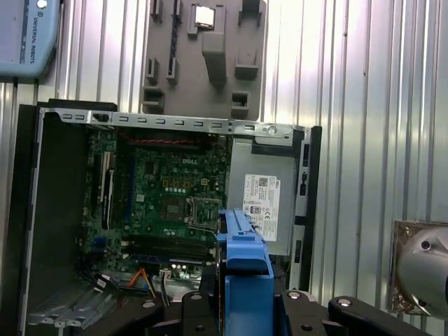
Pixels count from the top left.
<question>Suppose two copies of the motherboard at pixel column 156, row 185 slid sideways at the same speed in opposite directions. Which way, left or right, is the one that exits the photo first going?</question>
<answer>left</answer>
<question>If you stood in front of the camera looking at it, would the motherboard at pixel column 156, row 185 be on your right?</question>
<answer>yes</answer>
